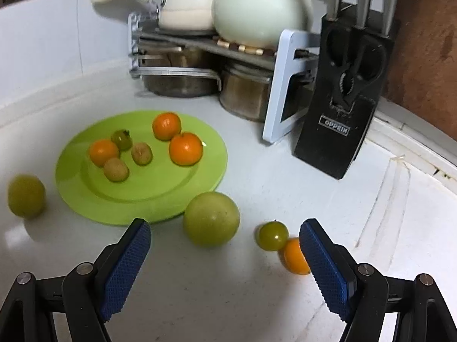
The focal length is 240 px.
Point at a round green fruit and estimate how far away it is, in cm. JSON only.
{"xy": [212, 217], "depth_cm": 18.2}
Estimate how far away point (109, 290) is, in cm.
6.3
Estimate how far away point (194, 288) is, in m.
0.170
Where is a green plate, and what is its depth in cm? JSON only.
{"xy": [159, 190], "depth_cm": 24.6}
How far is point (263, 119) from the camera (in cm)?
39.4
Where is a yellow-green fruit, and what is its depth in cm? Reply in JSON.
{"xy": [26, 190], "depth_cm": 17.6}
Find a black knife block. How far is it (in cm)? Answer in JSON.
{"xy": [334, 129], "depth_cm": 27.4}
